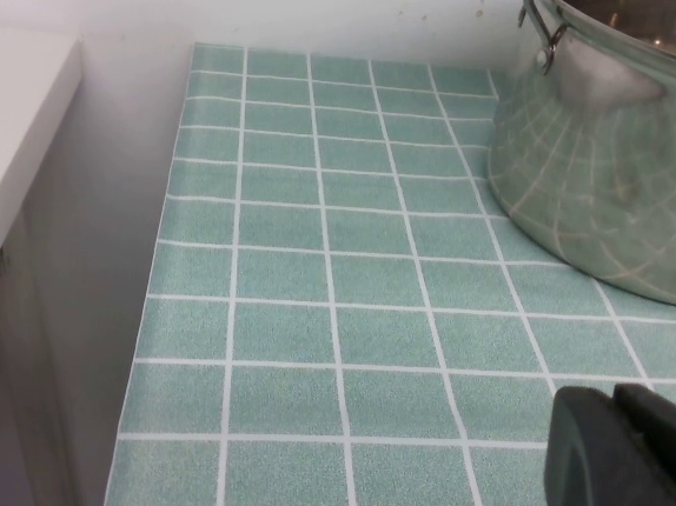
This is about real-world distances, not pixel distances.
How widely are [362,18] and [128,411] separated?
383 mm

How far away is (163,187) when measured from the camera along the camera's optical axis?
24.62 inches

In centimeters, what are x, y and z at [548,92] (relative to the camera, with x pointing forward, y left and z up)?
(38.5, -11.2, 8.6)

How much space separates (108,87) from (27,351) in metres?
0.241

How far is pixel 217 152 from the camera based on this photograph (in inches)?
17.73

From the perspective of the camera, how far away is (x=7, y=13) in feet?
1.734

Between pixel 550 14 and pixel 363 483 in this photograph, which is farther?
pixel 550 14

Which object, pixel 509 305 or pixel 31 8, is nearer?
pixel 509 305

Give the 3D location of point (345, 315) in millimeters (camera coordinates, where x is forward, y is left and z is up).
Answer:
(349, -4, -31)

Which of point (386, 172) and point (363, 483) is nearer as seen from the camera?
point (363, 483)

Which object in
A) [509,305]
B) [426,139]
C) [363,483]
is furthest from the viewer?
[426,139]

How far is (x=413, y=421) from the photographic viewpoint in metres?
0.304

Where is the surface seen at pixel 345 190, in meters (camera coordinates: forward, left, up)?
(0.435, -0.005, 0.039)

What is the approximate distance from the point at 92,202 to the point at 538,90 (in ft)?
1.326

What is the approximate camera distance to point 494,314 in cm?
36.2

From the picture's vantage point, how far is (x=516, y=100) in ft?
1.384

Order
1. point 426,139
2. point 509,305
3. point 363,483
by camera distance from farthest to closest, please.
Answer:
point 426,139
point 509,305
point 363,483

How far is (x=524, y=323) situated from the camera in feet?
1.182

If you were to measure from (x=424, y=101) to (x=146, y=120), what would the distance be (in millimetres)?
227

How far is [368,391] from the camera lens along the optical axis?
0.314 meters

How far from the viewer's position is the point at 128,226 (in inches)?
25.50

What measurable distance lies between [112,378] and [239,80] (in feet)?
1.290

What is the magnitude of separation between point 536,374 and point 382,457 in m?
0.091
